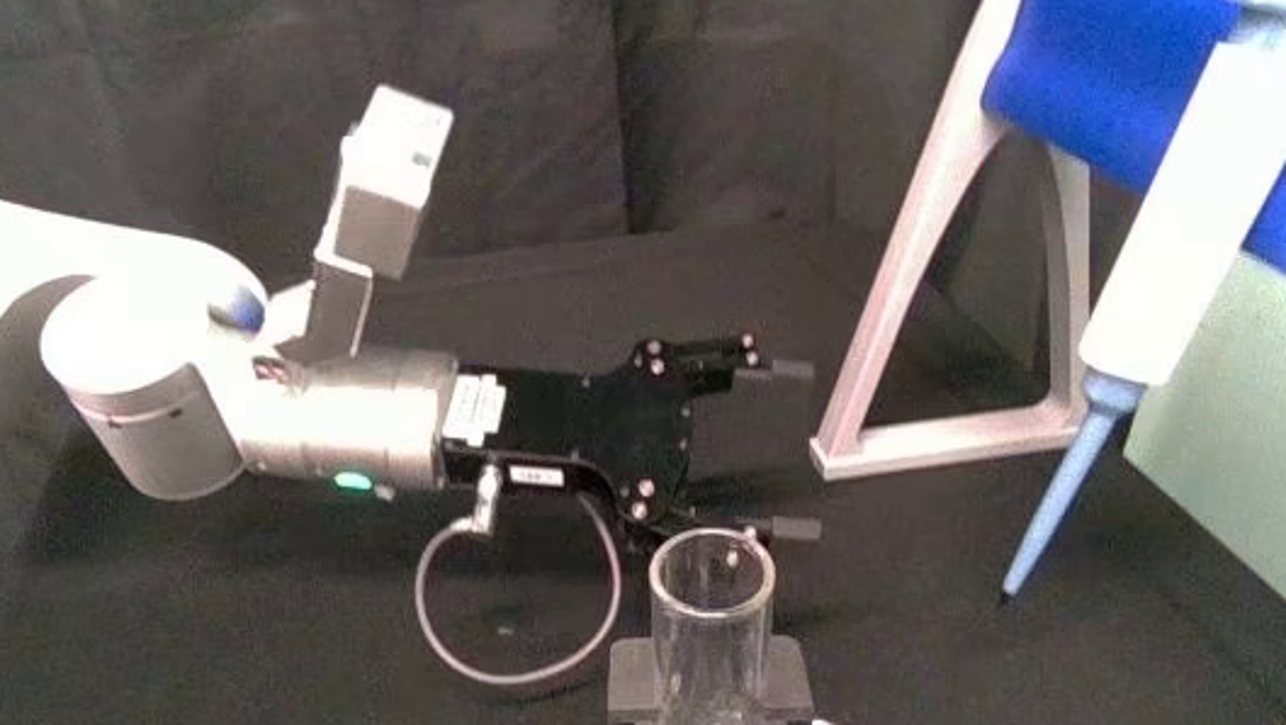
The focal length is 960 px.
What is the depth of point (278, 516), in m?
0.512
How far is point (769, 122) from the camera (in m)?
0.810
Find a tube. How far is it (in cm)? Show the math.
Pixel: (713, 577)
Opposite edges: (657, 695), (764, 695)
Apparent span = 764 − 657 = 107 px
Actual span ≈ 1.6 cm
Depth = focal length × actual span ÷ apparent span = 960 × 1.6 ÷ 107 = 14.4 cm
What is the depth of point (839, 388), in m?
0.526
